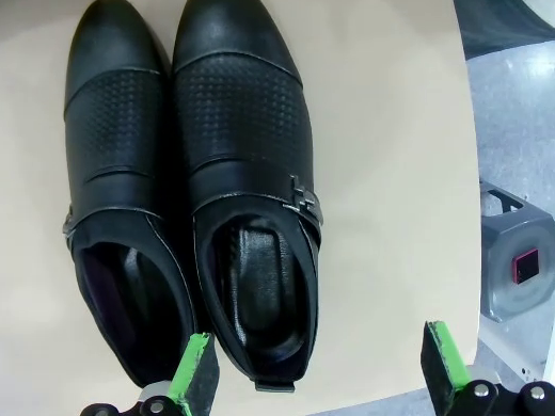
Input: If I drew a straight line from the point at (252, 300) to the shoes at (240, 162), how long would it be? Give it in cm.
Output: around 8.0 cm
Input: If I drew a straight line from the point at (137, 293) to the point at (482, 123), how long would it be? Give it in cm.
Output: around 124.1 cm
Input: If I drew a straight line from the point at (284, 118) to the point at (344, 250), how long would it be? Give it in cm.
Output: around 10.9 cm
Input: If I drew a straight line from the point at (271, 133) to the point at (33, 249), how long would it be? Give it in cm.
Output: around 22.5 cm
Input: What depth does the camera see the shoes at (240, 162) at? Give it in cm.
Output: around 21.0 cm
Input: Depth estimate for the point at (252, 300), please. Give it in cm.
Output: around 22.4 cm
